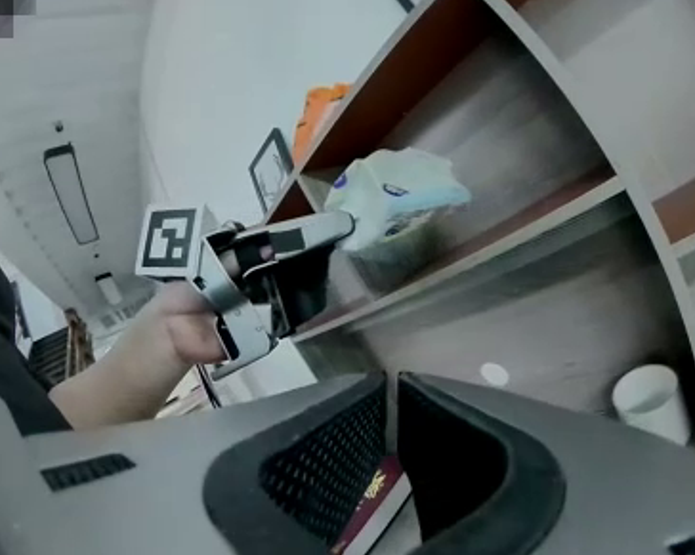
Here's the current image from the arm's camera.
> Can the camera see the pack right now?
Yes.
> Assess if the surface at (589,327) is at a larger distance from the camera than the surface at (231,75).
No.
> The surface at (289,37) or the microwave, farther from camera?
Not in the image.
